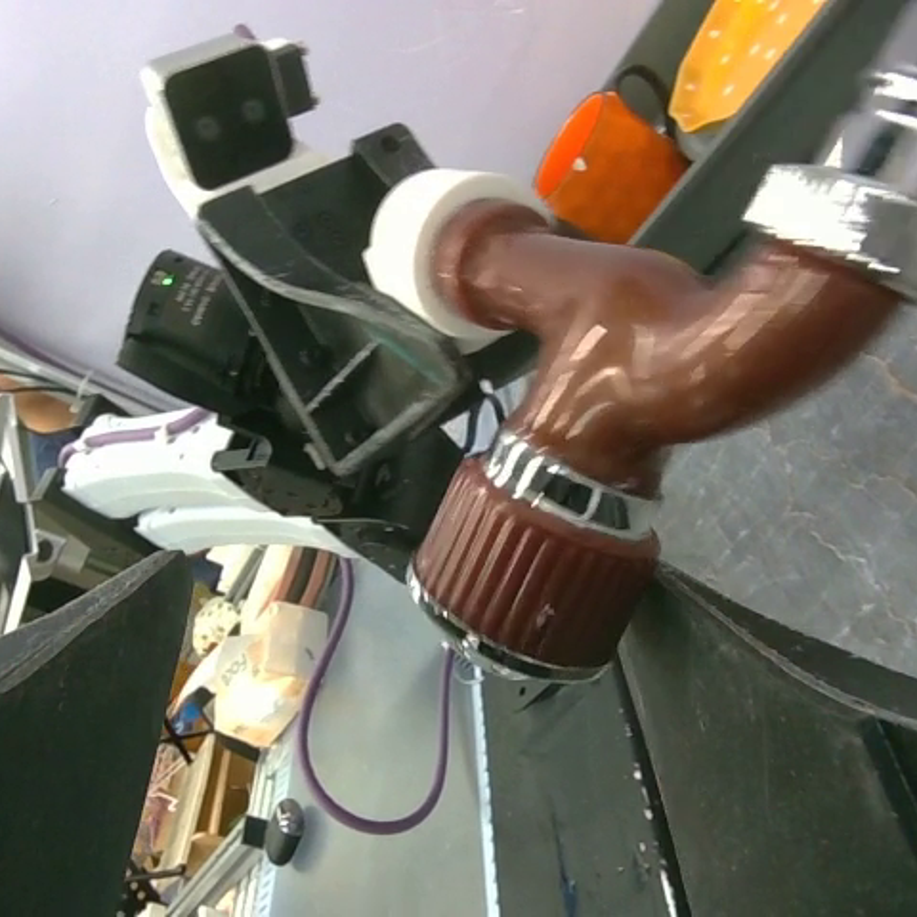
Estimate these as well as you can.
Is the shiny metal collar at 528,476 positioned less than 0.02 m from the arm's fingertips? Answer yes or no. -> No
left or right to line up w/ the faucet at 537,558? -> right
